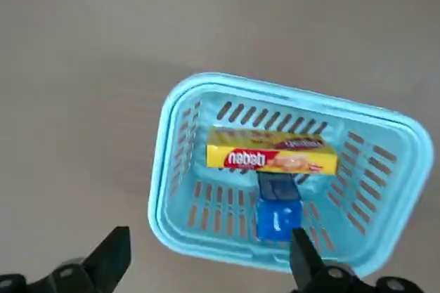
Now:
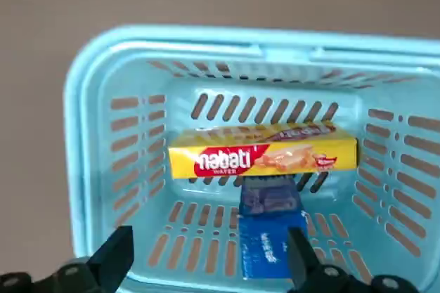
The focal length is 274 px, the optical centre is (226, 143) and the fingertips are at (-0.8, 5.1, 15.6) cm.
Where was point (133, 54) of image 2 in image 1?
[207, 90]
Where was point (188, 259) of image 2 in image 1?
[214, 224]
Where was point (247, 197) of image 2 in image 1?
[264, 187]
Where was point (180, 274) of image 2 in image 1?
[210, 234]
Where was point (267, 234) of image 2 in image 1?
[276, 213]
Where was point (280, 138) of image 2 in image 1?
[285, 147]
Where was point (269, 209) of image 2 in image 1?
[280, 197]
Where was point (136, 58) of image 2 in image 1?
[207, 91]
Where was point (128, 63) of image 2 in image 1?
[201, 92]
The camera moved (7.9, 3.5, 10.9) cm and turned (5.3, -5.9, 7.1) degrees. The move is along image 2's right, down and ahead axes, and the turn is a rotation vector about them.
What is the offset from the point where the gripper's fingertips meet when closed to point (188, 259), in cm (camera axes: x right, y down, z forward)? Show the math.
In image 1: (214, 224)
Lens distortion: small
With the camera's turn undone = (214, 224) rotated by (-5.3, 5.9, -7.1) degrees = (254, 252)
Disparity in x = 254 - 188 = 66 px
Pixels from centre = 254 - 226 = 28 px
Depth = (focal length × move right - pixels from centre × move ahead) / disparity = (274 × 7.9 - 28 × 10.9) / 66 = (2164.6 - 305.2) / 66 = 1859.4 / 66 = 28.2 cm
Right of the camera = (x - centre x) × depth / focal length = (188 - 226) × 28.2 / 274 = -3.9 cm
Down from the camera = (y - centre y) × depth / focal length = (259 - 143) × 28.2 / 274 = 11.9 cm
From the fingertips = (right, down, depth) - fingertips = (-3.9, 11.9, 28.2) - (-0.8, 5.1, 15.6) = (-3.1, 6.8, 12.6) cm
Would closing now pinch that exact spot? no
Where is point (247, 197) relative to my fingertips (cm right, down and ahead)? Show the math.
In image 1: (264, 187)
Lens distortion: small
With the camera's turn undone = (264, 187) rotated by (-5.3, 5.9, -7.1) degrees = (301, 208)
Disparity in x = 301 - 247 = 54 px
Pixels from centre = 301 - 226 = 75 px
Depth = (focal length × move right - pixels from centre × move ahead) / disparity = (274 × 7.9 - 75 × 10.9) / 54 = (2164.6 - 817.5) / 54 = 1347.1 / 54 = 24.9 cm
Right of the camera = (x - centre x) × depth / focal length = (247 - 226) × 24.9 / 274 = 1.9 cm
Down from the camera = (y - centre y) × depth / focal length = (197 - 143) × 24.9 / 274 = 4.9 cm
From the fingertips = (right, down, depth) - fingertips = (1.9, 4.9, 24.9) - (-0.8, 5.1, 15.6) = (2.7, -0.2, 9.3) cm
Would closing now pinch that exact spot? no
